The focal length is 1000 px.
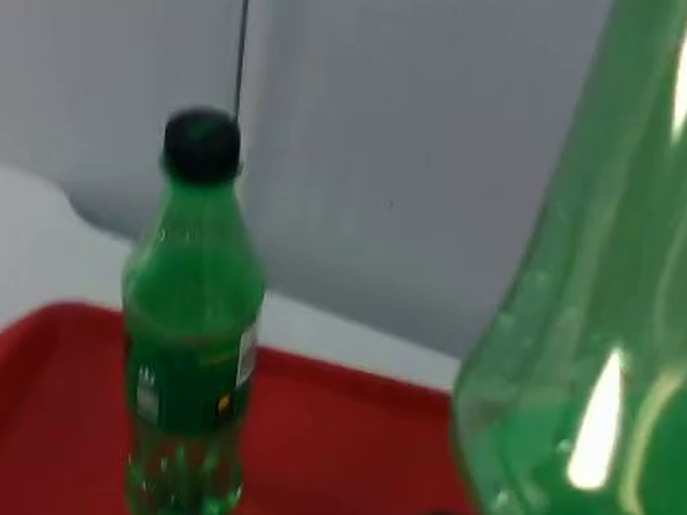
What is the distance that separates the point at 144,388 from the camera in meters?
0.45

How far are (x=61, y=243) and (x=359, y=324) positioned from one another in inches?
8.59

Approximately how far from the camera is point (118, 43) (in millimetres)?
632

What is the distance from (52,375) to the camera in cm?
60.2

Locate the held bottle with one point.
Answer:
[653, 382]

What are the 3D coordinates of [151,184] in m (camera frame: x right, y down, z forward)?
(-0.133, -0.051, 0.691)

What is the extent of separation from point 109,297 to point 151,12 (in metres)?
0.19

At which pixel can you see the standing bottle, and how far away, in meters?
[192, 363], 0.430 meters

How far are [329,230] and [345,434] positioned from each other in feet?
0.46

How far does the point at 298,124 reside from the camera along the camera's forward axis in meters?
0.62

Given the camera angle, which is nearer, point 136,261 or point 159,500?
point 136,261

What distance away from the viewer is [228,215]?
0.41 meters

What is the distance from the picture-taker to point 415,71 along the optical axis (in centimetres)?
57.6

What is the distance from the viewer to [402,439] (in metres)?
0.61

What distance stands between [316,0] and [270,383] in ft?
0.76

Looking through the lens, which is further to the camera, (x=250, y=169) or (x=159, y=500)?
(x=250, y=169)

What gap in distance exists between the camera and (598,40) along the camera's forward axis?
531 mm

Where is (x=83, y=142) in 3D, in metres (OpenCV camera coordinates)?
(-0.179, -0.079, 0.690)

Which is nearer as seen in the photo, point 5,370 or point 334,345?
point 5,370
